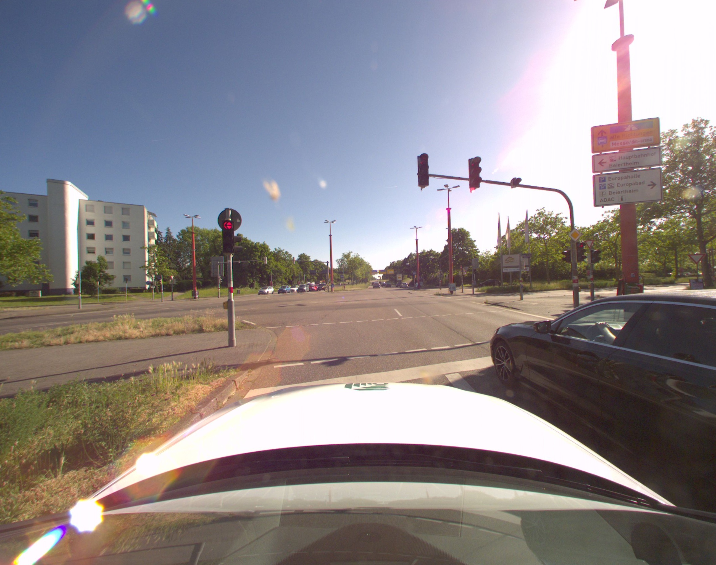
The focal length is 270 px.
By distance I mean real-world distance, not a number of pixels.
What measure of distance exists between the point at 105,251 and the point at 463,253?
7547 cm

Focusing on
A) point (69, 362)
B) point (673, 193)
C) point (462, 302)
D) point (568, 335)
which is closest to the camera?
point (568, 335)

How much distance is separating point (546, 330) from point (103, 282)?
205ft

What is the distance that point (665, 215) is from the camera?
22.5 meters

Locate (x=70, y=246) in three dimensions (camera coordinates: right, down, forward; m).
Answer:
(-53.07, -6.10, 48.60)

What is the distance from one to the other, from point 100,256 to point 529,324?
6243 centimetres

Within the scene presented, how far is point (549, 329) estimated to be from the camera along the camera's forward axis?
3.02 metres

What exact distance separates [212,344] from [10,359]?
4.36m

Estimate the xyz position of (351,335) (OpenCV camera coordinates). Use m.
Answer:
(-0.35, 1.61, 8.03)

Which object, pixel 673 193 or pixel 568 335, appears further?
pixel 673 193

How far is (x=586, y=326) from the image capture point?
2.92 m

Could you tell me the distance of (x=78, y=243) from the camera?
51.4 metres

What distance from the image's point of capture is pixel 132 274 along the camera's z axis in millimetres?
55822

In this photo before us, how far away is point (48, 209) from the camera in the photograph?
47179 millimetres

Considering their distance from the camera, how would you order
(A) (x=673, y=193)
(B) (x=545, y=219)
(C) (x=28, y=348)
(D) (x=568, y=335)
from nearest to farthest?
(D) (x=568, y=335) → (C) (x=28, y=348) → (A) (x=673, y=193) → (B) (x=545, y=219)

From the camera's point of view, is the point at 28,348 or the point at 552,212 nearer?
the point at 28,348

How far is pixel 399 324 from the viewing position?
32.6 ft

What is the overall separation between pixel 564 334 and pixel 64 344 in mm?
12133

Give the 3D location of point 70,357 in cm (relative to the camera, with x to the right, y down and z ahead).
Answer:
(-681, 177, 623)

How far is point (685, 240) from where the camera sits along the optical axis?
23195 millimetres

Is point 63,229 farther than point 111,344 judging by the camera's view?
Yes

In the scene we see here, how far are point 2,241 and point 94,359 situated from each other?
46.8 meters

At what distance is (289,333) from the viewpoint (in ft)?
28.4
